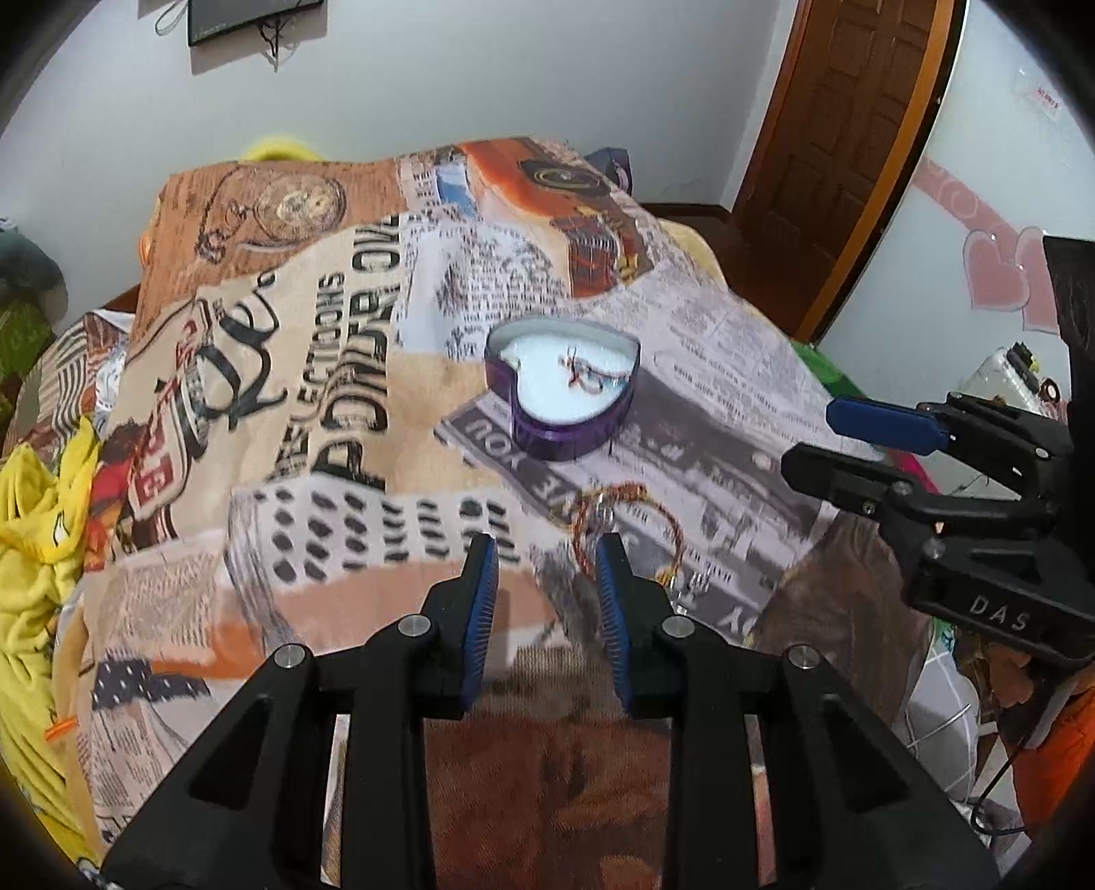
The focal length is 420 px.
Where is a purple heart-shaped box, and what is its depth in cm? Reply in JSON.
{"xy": [567, 438], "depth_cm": 22.9}
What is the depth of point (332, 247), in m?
0.298
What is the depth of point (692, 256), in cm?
46.8
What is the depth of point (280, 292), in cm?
27.2
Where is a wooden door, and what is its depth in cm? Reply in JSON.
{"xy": [842, 137], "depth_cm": 108.2}
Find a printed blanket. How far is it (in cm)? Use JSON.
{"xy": [308, 383], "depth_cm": 23.7}
